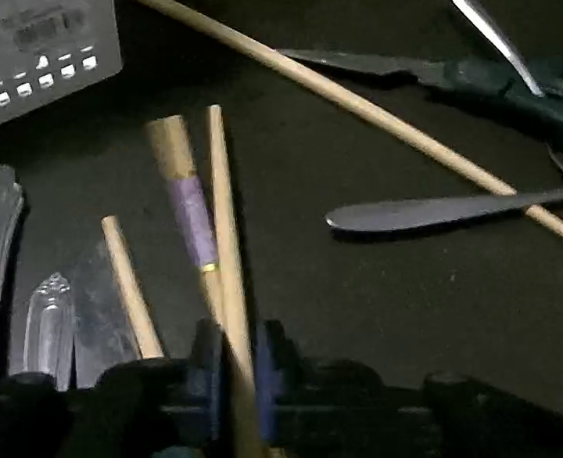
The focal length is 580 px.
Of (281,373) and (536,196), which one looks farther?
(536,196)

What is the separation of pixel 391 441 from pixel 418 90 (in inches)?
7.57

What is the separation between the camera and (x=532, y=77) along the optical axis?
22.8 cm

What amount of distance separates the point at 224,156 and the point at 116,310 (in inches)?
2.60

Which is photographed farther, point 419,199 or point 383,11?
point 383,11

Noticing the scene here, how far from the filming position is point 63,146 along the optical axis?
206 millimetres

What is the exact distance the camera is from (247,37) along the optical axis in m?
0.239

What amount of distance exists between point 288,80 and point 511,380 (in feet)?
0.473

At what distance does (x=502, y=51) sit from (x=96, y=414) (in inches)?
8.94

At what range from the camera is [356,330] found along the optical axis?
0.174 meters

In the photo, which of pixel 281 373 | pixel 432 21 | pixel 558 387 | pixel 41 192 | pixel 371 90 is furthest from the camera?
pixel 432 21

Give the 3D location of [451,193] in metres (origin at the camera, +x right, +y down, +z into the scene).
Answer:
(0.062, -0.012, 0.207)

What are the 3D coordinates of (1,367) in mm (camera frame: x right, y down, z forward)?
(-82, 42, 156)

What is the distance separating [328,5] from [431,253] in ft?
0.463

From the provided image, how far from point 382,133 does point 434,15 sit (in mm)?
94

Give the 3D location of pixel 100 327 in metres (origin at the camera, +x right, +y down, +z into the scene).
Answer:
(-0.054, 0.030, 0.166)

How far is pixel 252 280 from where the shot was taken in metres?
0.181

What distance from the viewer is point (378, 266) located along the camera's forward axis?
187 millimetres

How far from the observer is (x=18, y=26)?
0.173 meters

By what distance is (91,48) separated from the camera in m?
0.203

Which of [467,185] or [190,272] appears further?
[467,185]

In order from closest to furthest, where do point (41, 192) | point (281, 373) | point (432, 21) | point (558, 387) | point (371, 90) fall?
point (281, 373), point (558, 387), point (41, 192), point (371, 90), point (432, 21)

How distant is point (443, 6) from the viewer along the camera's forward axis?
0.276 metres
